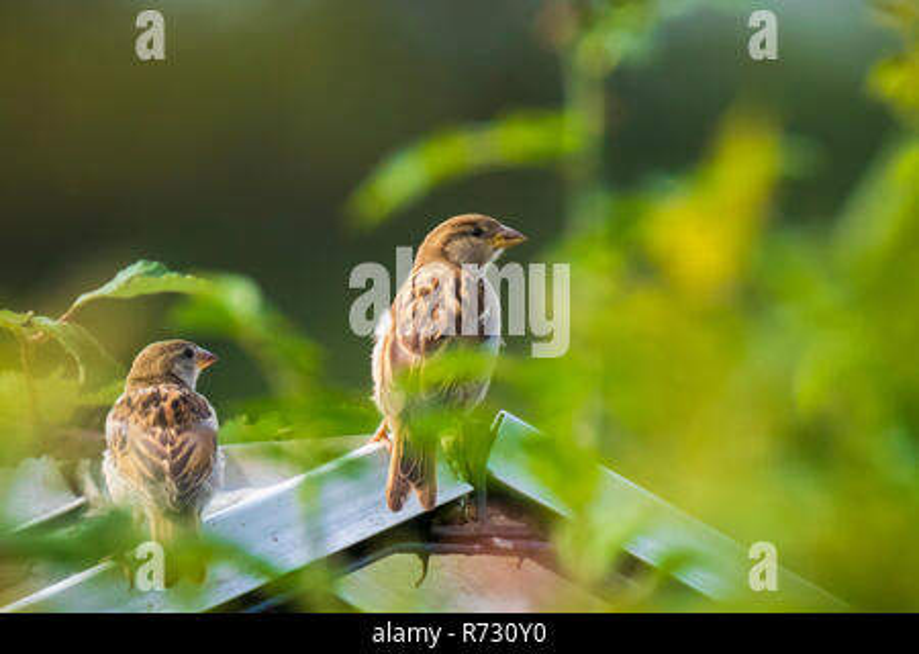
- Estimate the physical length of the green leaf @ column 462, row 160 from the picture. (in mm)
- Roughly 87 mm.
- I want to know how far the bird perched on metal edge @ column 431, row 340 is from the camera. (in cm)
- Roughly 104.3 cm.
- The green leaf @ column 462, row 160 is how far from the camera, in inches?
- Roughly 30.1 in.
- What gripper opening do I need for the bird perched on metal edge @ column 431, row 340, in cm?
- Roughly 5.9 cm.
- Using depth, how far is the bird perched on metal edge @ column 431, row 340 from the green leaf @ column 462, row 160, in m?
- Roughly 0.288 m.
